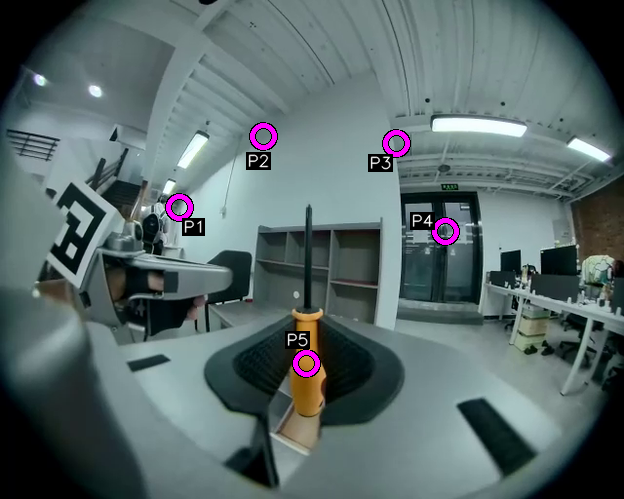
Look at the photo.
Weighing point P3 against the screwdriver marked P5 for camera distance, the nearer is the screwdriver marked P5.
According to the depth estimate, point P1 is 360 centimeters from the camera.
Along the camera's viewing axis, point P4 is 252 centimeters out.
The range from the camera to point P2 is 149 centimeters.
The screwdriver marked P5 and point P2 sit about 207 centimeters from each other.
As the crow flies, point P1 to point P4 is 713 centimeters.
